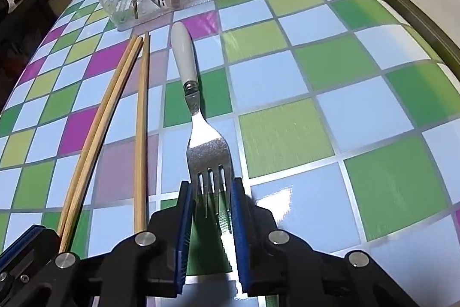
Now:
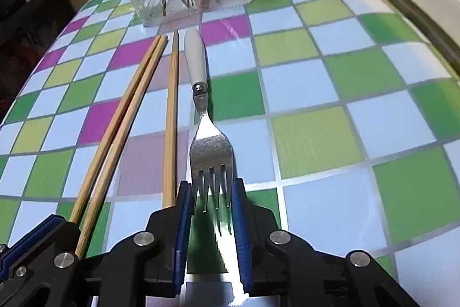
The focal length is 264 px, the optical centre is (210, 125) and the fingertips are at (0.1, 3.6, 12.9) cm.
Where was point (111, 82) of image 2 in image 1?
[87, 89]
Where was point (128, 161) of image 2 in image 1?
[103, 168]
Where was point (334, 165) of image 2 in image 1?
[304, 161]
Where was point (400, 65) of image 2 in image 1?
[374, 49]
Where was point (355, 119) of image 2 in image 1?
[325, 110]
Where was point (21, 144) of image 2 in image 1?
[7, 158]
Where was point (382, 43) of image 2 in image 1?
[356, 28]
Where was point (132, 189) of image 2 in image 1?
[107, 195]
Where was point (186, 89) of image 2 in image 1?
[157, 92]
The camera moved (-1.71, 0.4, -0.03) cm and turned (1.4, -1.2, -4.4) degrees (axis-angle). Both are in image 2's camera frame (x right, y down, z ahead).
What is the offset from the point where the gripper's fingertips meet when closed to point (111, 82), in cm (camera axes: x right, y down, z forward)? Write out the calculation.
Match in image 1: (87, 89)
Lens distortion: too large to triangulate
Depth by eye ≈ 24.3 cm
Right of the camera ≈ -9.7 cm
Down from the camera ≈ -4.2 cm
From the fingertips = (right, down, depth) - fingertips = (-9.7, -4.2, 24.3) - (0.1, 3.6, 12.9) = (-9.8, -7.8, 11.4) cm
Between the fingers? no
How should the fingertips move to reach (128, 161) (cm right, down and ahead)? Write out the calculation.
Match in image 1: (103, 168)
Lens distortion: too large to triangulate
Depth by eye ≈ 17.3 cm
Right of the camera ≈ -5.6 cm
Down from the camera ≈ 2.5 cm
From the fingertips = (right, down, depth) - fingertips = (-5.6, 2.5, 17.3) - (0.1, 3.6, 12.9) = (-5.7, -1.1, 4.4) cm
Between the fingers? no
